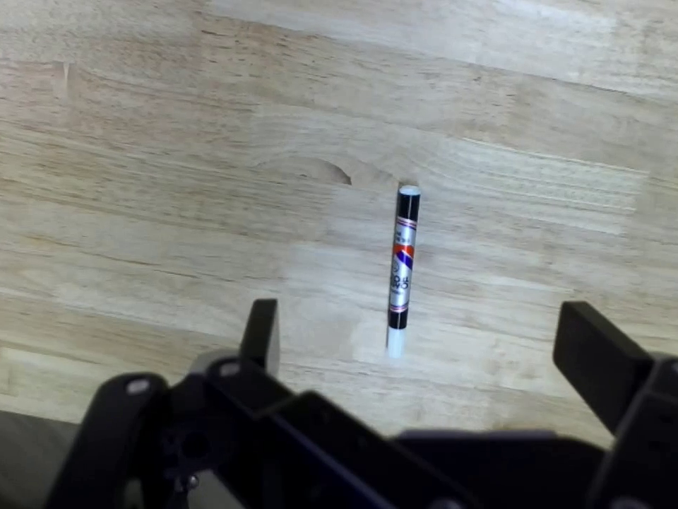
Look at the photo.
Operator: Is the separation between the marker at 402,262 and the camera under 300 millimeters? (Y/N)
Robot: N
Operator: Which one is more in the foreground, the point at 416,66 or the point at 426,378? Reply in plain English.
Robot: Looks like the point at 416,66.
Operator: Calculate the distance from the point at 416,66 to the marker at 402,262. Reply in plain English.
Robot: roughly 146 millimeters
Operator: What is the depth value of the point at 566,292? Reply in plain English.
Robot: About 431 millimeters from the camera.
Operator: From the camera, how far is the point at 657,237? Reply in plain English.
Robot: The point at 657,237 sits about 414 millimeters away.
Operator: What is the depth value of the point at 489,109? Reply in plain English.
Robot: Depth: 384 millimeters.
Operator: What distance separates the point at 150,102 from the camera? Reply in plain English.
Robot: I'd say 386 millimeters.
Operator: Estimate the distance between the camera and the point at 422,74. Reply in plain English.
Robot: 377 millimeters or so.
